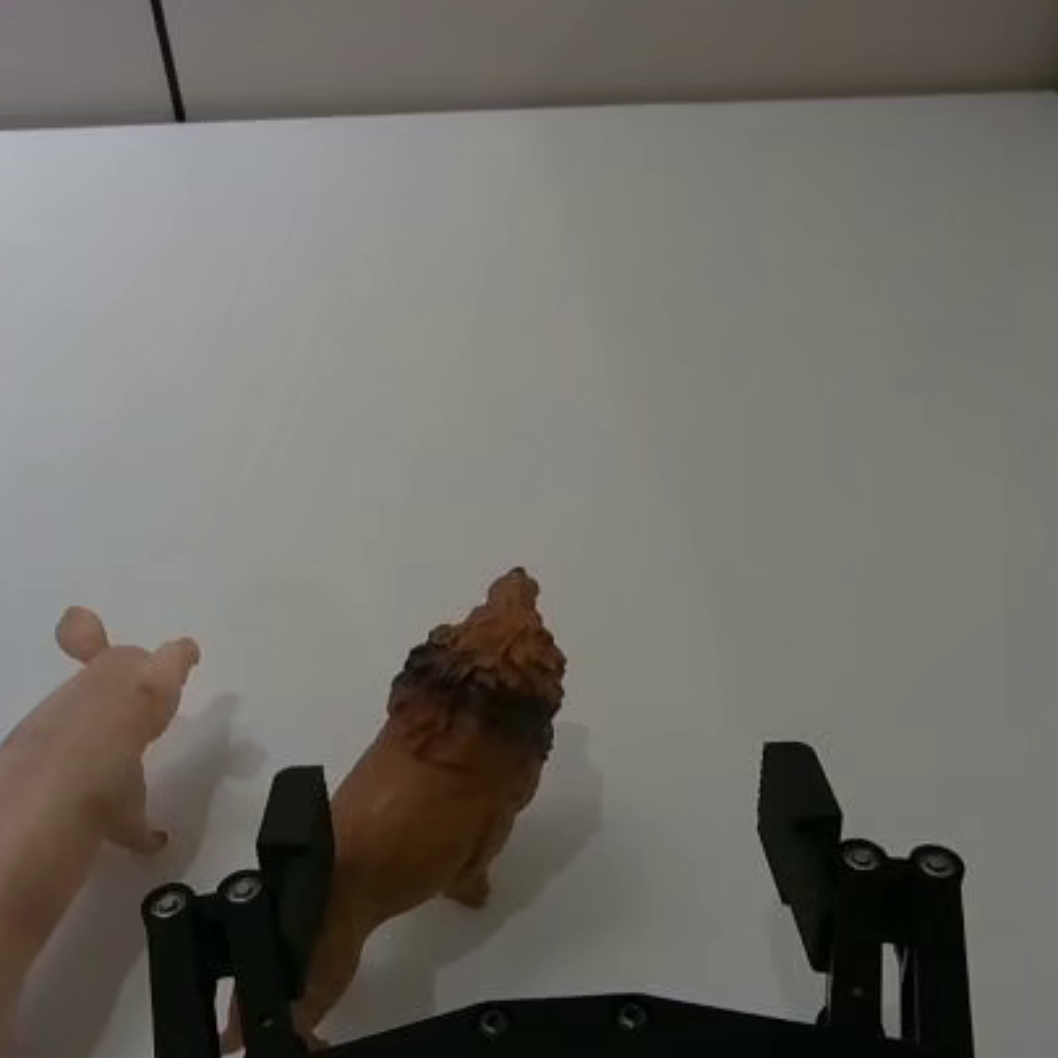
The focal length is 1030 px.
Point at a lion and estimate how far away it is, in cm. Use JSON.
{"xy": [445, 787], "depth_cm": 18.6}
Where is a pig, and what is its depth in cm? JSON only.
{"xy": [11, 876], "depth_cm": 18.1}
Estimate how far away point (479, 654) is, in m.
0.187
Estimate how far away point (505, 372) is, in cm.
35.5
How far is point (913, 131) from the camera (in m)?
0.483
